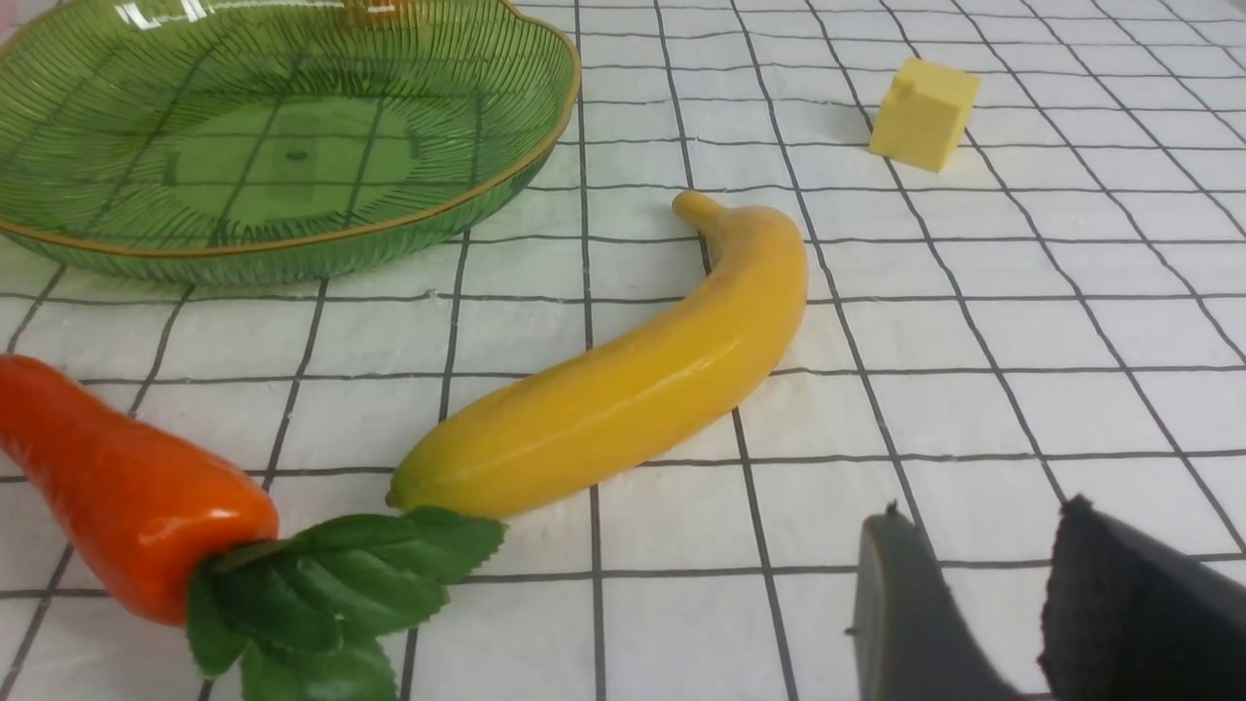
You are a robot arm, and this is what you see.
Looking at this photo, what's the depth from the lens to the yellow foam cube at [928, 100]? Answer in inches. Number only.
15.6
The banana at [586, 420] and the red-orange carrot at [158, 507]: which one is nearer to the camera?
red-orange carrot
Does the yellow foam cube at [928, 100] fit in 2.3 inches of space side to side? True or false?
True
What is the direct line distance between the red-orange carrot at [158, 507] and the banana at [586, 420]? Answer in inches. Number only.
4.2
